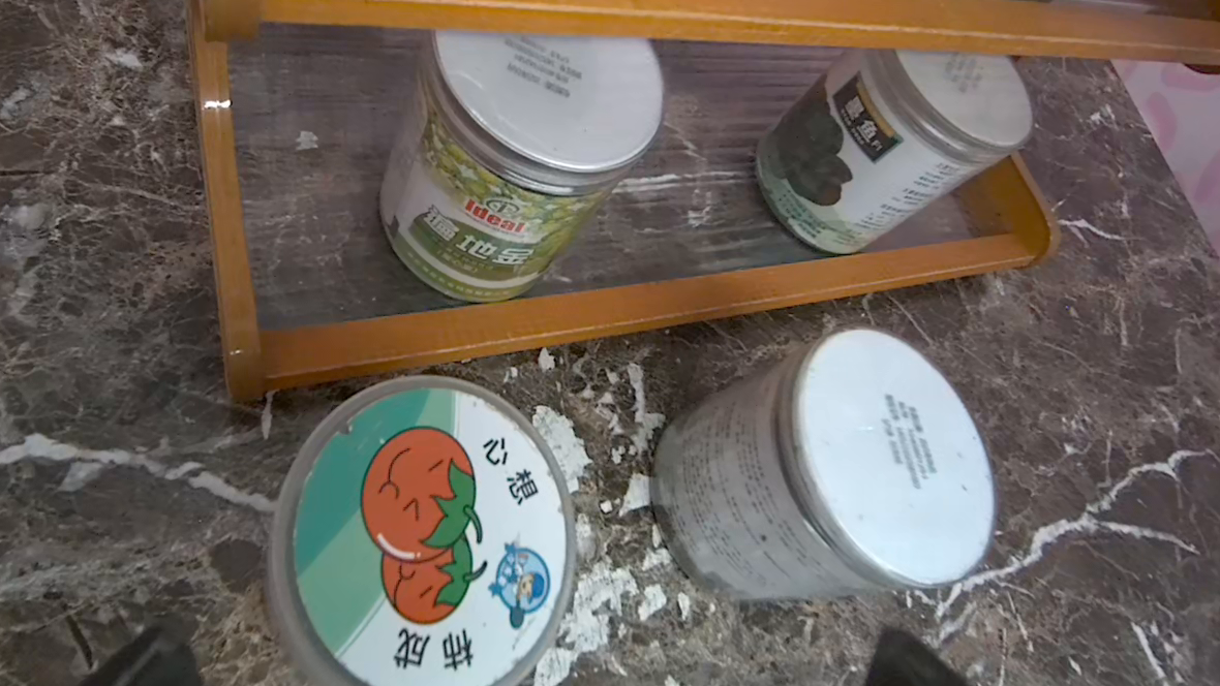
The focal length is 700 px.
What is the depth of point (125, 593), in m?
0.228
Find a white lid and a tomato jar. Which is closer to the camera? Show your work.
White lid: at (887, 438), depth ≈ 23.9 cm
Tomato jar: at (425, 511), depth ≈ 18.8 cm
Comparison: 18.8 < 23.9
Closer: tomato jar
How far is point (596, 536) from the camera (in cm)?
29.2
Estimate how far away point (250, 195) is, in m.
0.296
